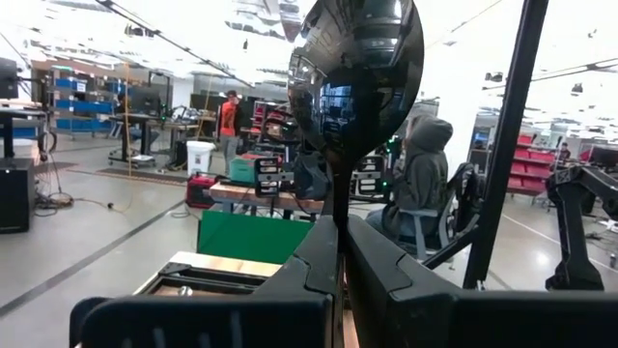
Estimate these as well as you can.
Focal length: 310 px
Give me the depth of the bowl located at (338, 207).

around 10 cm

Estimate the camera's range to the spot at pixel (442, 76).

around 466 cm

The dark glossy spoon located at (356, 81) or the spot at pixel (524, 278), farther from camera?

the spot at pixel (524, 278)

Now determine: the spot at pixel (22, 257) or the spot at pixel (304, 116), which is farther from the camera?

the spot at pixel (22, 257)

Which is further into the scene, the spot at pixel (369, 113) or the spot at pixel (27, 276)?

the spot at pixel (27, 276)

